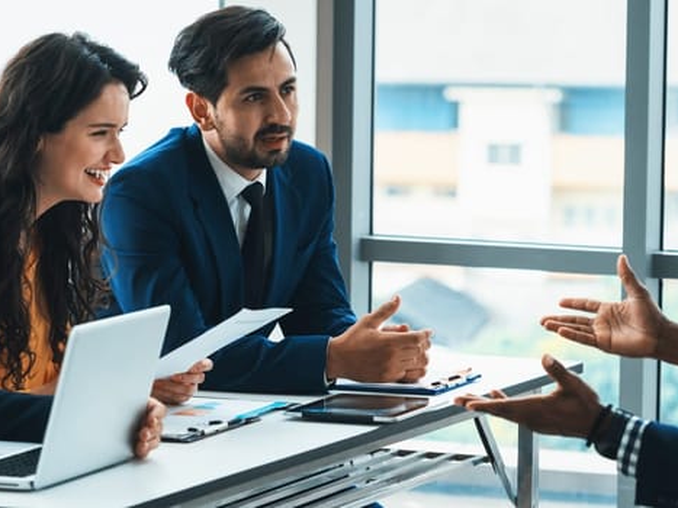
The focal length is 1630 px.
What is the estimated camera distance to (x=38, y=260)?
3183 mm

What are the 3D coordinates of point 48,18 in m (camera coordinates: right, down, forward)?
(-1.00, -0.81, 5.56)

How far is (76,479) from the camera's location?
2.40 meters

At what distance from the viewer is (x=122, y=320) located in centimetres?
241

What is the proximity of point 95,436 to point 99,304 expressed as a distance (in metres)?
0.86

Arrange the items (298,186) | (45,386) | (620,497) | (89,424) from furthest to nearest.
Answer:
(620,497) > (298,186) > (45,386) > (89,424)

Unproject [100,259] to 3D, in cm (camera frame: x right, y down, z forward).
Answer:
(-49, 1, 332)

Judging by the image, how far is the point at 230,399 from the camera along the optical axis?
3153mm

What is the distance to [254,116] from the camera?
137 inches

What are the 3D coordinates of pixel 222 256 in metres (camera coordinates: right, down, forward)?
(-0.25, 0.00, 3.44)

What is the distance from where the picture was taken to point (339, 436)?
281 centimetres

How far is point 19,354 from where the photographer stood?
3018mm

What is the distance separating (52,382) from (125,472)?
71 cm

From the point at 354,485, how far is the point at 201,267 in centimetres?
56

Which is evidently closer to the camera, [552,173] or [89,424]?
[89,424]

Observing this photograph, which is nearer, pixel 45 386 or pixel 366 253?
pixel 45 386

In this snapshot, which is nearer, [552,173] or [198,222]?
[198,222]

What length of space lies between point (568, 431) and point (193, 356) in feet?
2.24

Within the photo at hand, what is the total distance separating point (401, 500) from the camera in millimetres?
5365

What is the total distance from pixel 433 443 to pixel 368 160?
975 millimetres

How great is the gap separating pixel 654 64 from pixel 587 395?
98.2 inches

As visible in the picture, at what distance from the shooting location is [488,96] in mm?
5285

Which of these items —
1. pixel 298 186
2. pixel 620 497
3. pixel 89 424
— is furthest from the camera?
pixel 620 497
